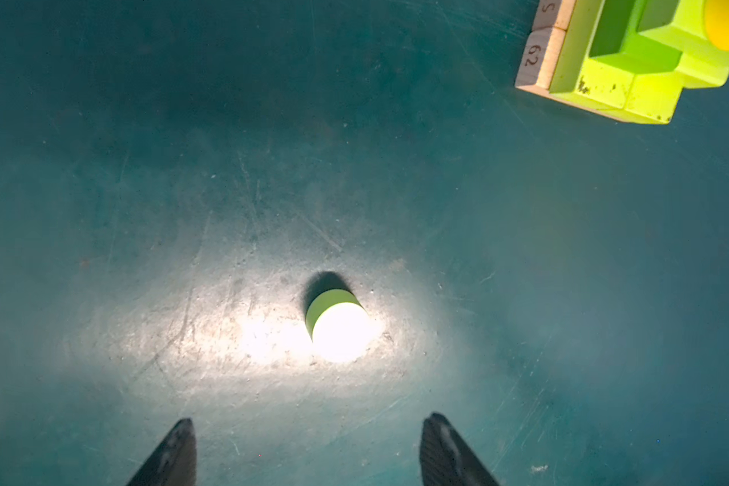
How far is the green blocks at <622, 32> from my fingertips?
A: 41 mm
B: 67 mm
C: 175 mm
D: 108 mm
C
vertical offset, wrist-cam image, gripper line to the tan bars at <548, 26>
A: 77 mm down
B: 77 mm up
B
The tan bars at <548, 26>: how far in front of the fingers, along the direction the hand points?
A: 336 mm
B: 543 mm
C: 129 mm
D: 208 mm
C
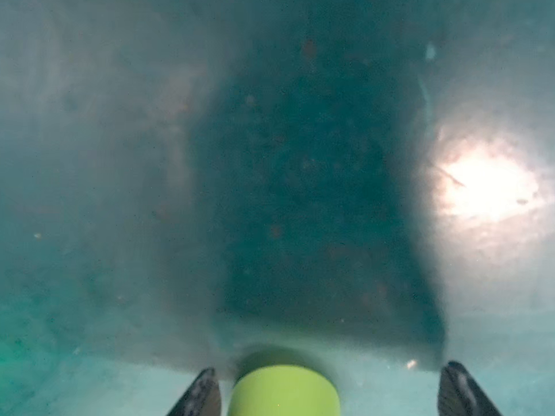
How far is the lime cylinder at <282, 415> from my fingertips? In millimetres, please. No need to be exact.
13 mm
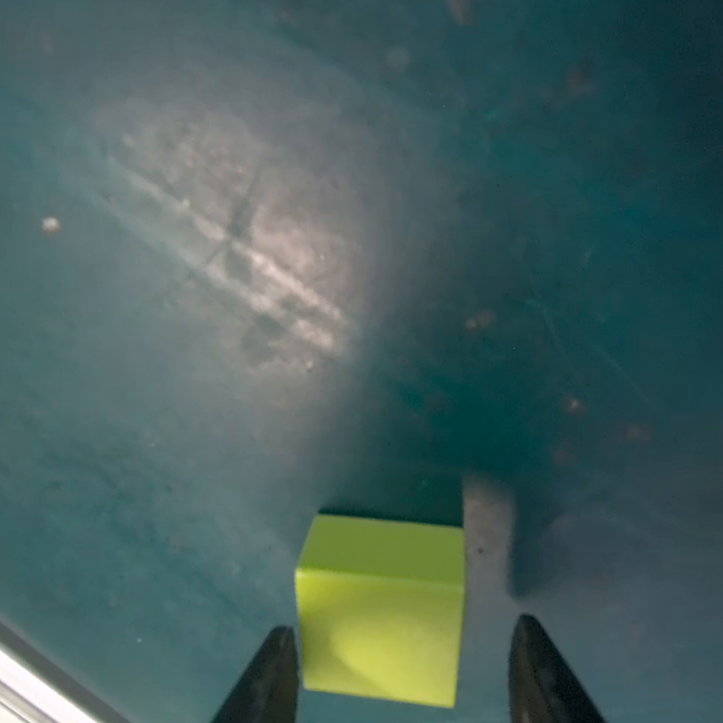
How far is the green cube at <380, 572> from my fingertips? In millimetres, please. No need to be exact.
18 mm
